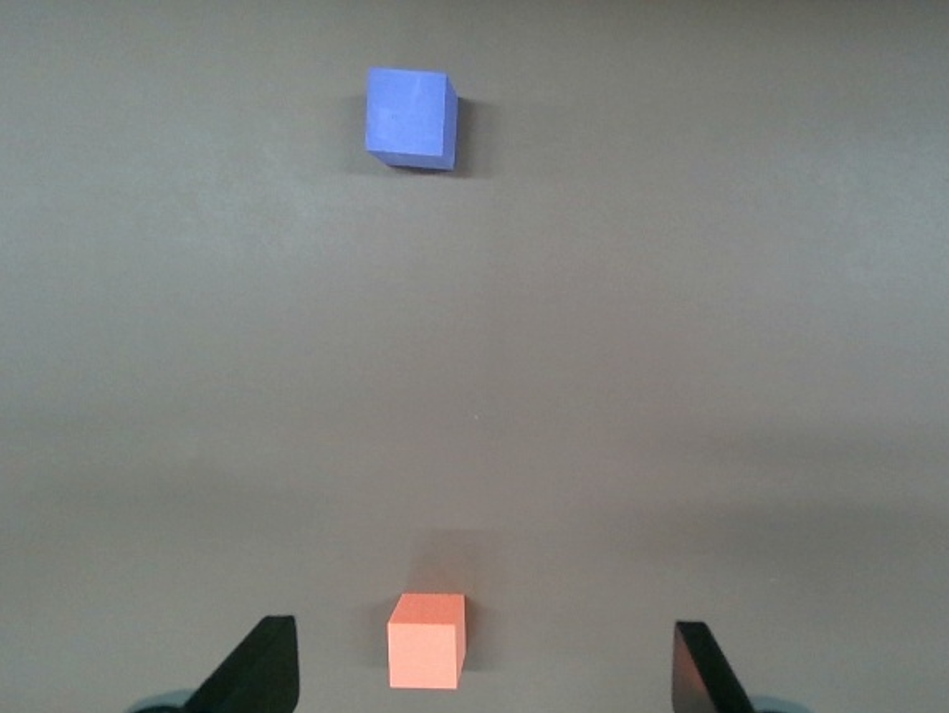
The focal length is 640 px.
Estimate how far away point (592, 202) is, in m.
0.55
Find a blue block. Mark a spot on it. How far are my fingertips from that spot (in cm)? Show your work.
Where the fingertips would meet: pixel (491, 632), depth ≈ 16.4 cm
Blue block: pixel (414, 106), depth ≈ 48.2 cm
Ahead = object depth - fingertip depth = 48.2 - 16.4 = 31.8 cm
Right of the fingertips ≈ -7.9 cm
Down from the fingertips ≈ -28.1 cm
Distance = sqrt(ahead^2 + right^2 + down^2) = sqrt(31.8^2 + (-7.9)^2 + (-28.1)^2) = 43.2 cm
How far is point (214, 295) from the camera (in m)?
0.57
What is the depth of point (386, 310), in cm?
56.6
